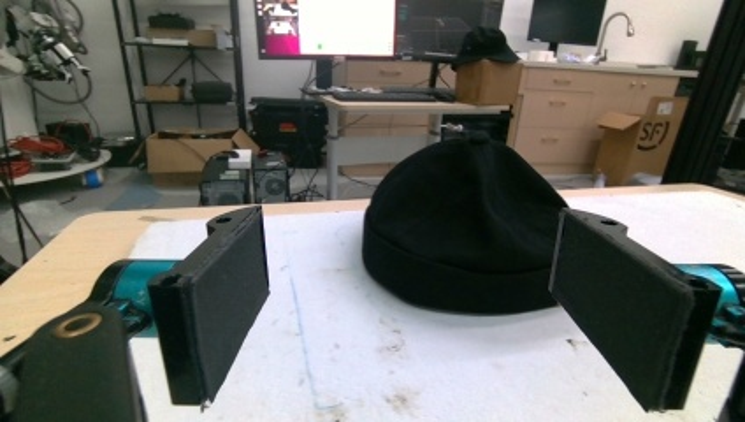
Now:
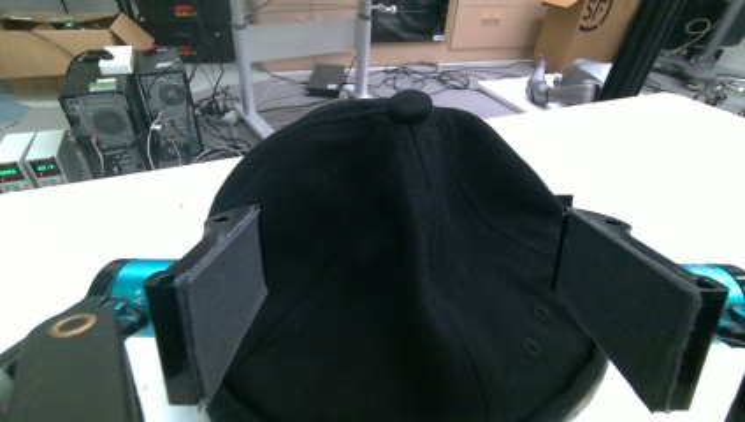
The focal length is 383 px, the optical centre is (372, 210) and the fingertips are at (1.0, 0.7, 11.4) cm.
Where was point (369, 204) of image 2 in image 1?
[460, 178]
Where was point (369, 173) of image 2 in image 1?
[460, 165]
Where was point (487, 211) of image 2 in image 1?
[520, 197]
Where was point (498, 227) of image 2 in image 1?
[526, 206]
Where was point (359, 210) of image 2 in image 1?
[454, 181]
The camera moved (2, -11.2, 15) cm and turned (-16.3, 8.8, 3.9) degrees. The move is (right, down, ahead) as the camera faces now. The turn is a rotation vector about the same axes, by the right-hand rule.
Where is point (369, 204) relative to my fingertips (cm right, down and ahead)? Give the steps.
Match in image 1: (460, 178)
Lens distortion: small
Corrected for the turn = (460, 178) rotated by (16.3, -8.8, -3.9) degrees = (397, 60)
Disparity in y = 60 − 204 = -144 px
Pixels from centre = 60 − 210 = -150 px
Depth = (focal length × move down − pixels from centre × move ahead) ÷ disparity = (383 × (-11.2) − (-150) × 15) ÷ (-144) = (-4289.6 − (-2250)) ÷ (-144) = -2039.6 ÷ (-144) = 14.2 cm
Right of the camera = (x − centre x) × depth ÷ focal length = (369 − 372) × 14.2 ÷ 383 = -0.1 cm
Down from the camera = (y − centre y) × depth ÷ focal length = (204 − 210) × 14.2 ÷ 383 = -0.2 cm
Offset = (right, down, depth) − fingertips = (-0.1, -0.2, 14.2) − (1.0, 0.7, 11.4) = (-1.1, -0.9, 2.8) cm
Between the fingers? no
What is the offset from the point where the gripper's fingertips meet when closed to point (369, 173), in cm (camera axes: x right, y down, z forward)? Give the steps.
Match in image 1: (460, 165)
Lens distortion: small
Corrected for the turn = (460, 165) rotated by (16.3, -8.8, -3.9) degrees = (397, 45)
Disparity in y = 45 − 173 = -128 px
Pixels from centre = 45 − 210 = -165 px
Depth = (focal length × move down − pixels from centre × move ahead) ÷ disparity = (383 × (-11.2) − (-165) × 15) ÷ (-128) = (-4289.6 − (-2475)) ÷ (-128) = -1814.6 ÷ (-128) = 14.2 cm
Right of the camera = (x − centre x) × depth ÷ focal length = (369 − 372) × 14.2 ÷ 383 = -0.1 cm
Down from the camera = (y − centre y) × depth ÷ focal length = (173 − 210) × 14.2 ÷ 383 = -1.4 cm
Offset = (right, down, depth) − fingertips = (-0.1, -1.4, 14.2) − (1.0, 0.7, 11.4) = (-1.1, -2.1, 2.8) cm
Between the fingers? no
